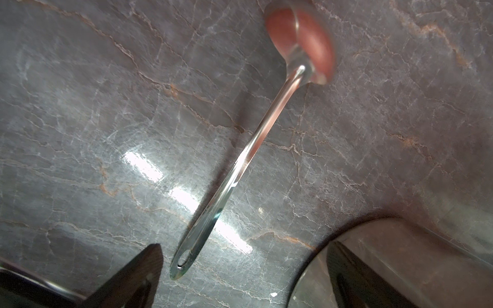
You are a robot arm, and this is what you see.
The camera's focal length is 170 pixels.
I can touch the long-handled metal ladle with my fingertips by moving 3.9 centimeters to the right, 10.3 centimeters up and 8.4 centimeters forward.
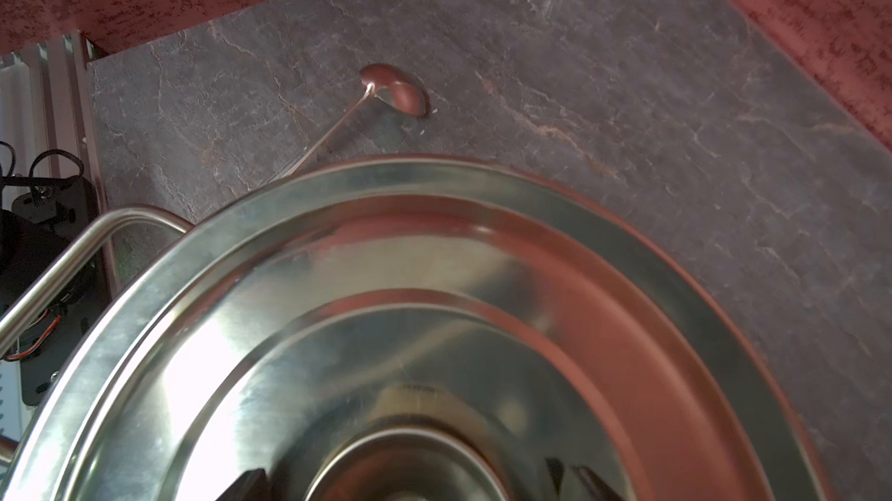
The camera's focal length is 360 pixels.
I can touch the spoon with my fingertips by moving 2.6 centimeters to the left, 10.0 centimeters up and 32.4 centimeters forward.
